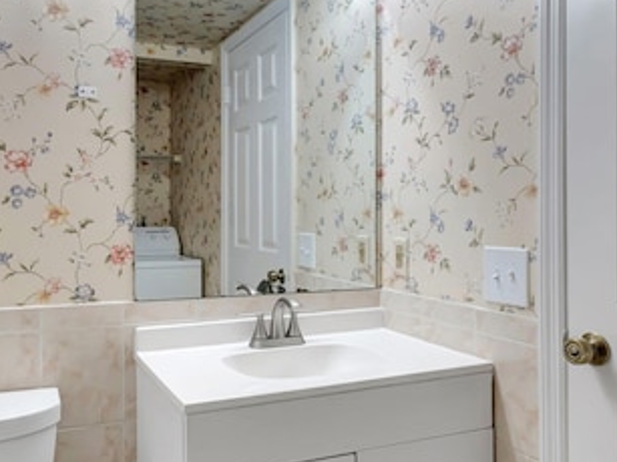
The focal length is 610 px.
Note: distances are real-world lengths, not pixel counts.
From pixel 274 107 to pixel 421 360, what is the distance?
0.80 metres

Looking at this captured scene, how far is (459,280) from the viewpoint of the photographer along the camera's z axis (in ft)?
5.29

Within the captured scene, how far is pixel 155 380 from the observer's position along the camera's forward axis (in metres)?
1.36

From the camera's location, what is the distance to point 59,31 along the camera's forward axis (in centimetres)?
145

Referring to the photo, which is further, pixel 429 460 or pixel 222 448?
pixel 429 460

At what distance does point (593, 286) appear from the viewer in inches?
49.6

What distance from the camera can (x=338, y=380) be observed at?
4.35ft

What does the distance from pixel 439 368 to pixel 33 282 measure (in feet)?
3.24

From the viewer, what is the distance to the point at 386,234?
189 cm

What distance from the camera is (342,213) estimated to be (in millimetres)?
1864

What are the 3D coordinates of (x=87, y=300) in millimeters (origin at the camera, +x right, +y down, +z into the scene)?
(-564, 174, 1512)

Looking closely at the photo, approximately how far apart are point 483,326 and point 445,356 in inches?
4.8

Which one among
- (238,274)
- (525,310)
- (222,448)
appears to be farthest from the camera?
(238,274)

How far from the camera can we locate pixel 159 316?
5.23 ft

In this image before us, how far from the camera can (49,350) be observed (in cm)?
146

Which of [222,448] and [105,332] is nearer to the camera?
[222,448]

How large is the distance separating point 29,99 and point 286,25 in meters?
0.77

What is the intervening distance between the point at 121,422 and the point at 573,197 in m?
1.18

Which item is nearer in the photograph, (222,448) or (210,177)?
(222,448)

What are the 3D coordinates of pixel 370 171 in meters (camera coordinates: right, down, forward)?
(0.18, -0.19, 1.89)

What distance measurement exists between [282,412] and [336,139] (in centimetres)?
89

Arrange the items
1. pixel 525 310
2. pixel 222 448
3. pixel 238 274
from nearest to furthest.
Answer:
pixel 222 448, pixel 525 310, pixel 238 274

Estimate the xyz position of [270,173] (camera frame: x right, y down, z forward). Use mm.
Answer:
(-117, -170, 1772)
